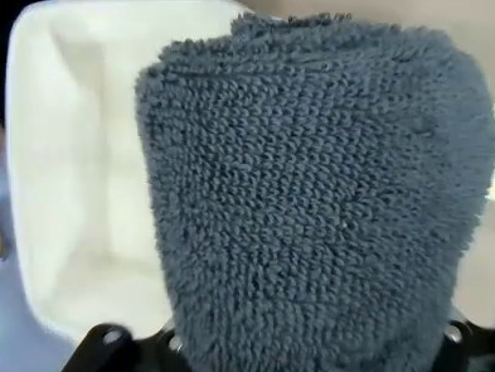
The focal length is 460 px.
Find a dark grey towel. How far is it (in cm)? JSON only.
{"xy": [321, 146], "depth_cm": 7.9}
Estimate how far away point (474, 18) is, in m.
0.375
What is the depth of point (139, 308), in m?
0.394
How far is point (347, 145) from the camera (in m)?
0.079
